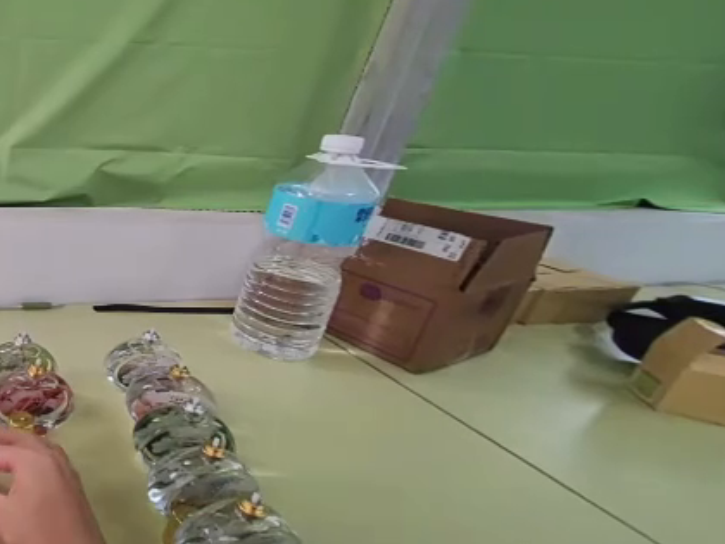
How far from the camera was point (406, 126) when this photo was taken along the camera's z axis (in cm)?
92.7

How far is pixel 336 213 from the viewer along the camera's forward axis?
0.63 meters

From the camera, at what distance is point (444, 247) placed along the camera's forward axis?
2.422 ft

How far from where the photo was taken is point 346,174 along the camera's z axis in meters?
0.63

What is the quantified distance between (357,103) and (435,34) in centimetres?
12.7

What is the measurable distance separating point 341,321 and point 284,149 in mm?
314

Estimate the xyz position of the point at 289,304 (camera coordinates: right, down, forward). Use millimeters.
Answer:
(-56, 51, 697)

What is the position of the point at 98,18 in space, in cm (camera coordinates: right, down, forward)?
(-23.1, -38.7, 59.2)

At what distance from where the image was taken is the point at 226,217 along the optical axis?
0.78 m

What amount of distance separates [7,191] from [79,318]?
232mm

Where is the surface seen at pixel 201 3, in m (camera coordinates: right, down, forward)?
(-0.128, -0.425, 0.672)

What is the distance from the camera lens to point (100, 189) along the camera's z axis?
71.5 cm

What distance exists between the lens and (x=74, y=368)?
1.787ft

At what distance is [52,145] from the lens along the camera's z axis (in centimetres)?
64.1

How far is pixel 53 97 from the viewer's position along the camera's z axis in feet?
1.99
